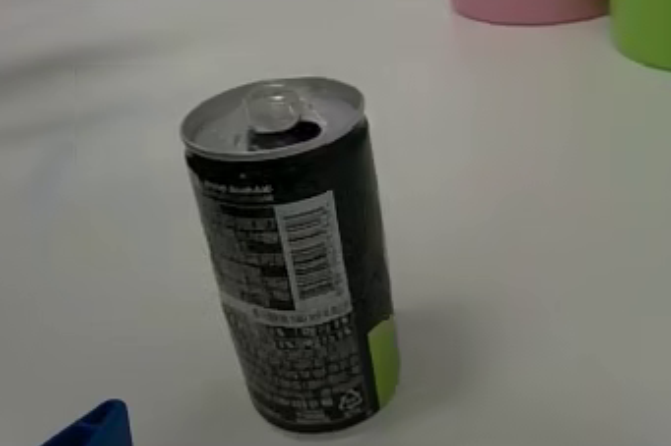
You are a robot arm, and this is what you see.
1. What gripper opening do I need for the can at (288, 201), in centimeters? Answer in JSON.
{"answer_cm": 5.0}
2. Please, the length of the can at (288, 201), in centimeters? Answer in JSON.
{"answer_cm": 11.1}
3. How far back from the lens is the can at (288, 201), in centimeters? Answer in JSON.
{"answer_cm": 20.2}
